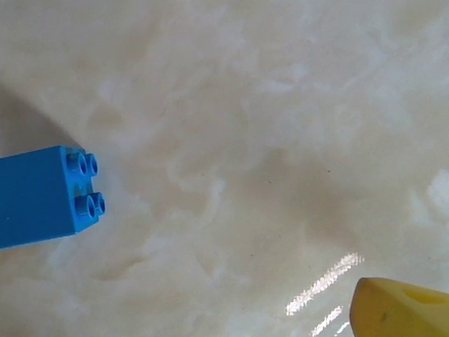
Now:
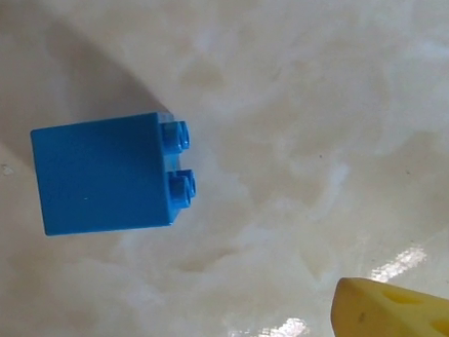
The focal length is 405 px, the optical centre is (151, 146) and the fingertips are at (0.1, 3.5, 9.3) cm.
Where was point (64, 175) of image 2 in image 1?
out of view
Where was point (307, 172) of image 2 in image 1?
[193, 187]
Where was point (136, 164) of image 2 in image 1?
[47, 185]
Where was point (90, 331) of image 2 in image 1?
out of view
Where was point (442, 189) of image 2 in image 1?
[296, 193]
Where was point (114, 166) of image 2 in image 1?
[29, 188]
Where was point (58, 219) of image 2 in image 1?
out of view
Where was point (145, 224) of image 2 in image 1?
[57, 234]
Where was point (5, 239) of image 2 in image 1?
out of view
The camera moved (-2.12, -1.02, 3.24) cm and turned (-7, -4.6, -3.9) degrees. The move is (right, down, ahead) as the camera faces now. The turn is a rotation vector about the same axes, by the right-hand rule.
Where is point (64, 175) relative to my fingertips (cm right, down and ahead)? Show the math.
In image 1: out of view, so can't triangulate
Depth by eye ≈ 11.6 cm
Right of the camera = (x - centre x) × depth / focal length = (64 - 151) × 11.6 / 405 = -2.5 cm
Down from the camera = (y - centre y) × depth / focal length = (175 - 146) × 11.6 / 405 = 0.8 cm
From the fingertips = (right, down, depth) - fingertips = (-2.5, 0.8, 11.6) - (0.1, 3.5, 9.3) = (-2.6, -2.7, 2.3) cm
Between the fingers? no
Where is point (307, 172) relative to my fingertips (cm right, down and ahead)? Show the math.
In image 1: (193, 187)
Lens distortion: small
Corrected for the turn = (193, 187) rotated by (7, 4.6, 3.9) degrees = (225, 141)
Parallax in x = 225 - 307 = -82 px
Pixels from centre = 225 - 151 = 74 px
Depth = (focal length × move right - pixels from centre × move ahead) / parallax = (405 × (-2.12) - 74 × 3.24) / (-82) = (-858.6 - 239.76) / (-82) = -1098.36 / (-82) = 13.4 cm
Right of the camera = (x - centre x) × depth / focal length = (307 - 151) × 13.4 / 405 = 5.2 cm
Down from the camera = (y - centre y) × depth / focal length = (172 - 146) × 13.4 / 405 = 0.9 cm
From the fingertips = (right, down, depth) - fingertips = (5.2, 0.9, 13.4) - (0.1, 3.5, 9.3) = (5.1, -2.6, 4.1) cm
Between the fingers? no
